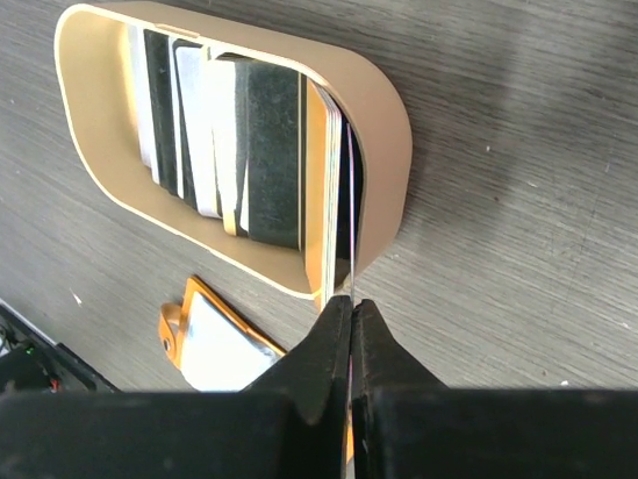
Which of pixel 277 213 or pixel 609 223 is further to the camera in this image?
pixel 277 213

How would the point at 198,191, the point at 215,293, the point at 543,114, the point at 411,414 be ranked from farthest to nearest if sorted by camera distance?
the point at 215,293 > the point at 198,191 > the point at 543,114 > the point at 411,414

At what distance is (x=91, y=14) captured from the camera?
0.247m

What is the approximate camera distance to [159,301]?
40.1 cm

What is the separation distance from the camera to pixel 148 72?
250mm

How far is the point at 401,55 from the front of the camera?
195 millimetres

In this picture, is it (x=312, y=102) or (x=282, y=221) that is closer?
(x=312, y=102)

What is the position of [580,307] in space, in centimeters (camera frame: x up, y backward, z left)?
(-2.7, -19.0, -10.4)

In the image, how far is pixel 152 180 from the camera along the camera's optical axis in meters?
0.300

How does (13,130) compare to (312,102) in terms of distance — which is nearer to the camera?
(312,102)

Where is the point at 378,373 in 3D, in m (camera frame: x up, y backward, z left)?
(-0.023, -0.086, -0.010)

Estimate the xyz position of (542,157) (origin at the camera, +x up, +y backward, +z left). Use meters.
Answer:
(0.030, -0.177, -0.081)

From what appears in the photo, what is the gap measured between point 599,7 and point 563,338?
0.126 m

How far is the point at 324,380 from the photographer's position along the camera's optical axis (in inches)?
3.28

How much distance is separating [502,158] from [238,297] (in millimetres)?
202

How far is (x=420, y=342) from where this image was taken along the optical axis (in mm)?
251

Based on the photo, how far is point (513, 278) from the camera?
20.4 cm

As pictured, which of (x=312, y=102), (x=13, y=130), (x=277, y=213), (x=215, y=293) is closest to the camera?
(x=312, y=102)

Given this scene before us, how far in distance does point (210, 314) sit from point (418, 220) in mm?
181

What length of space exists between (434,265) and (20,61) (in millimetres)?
335

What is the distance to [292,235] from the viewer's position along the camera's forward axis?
23.8cm

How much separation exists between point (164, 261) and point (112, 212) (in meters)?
0.059
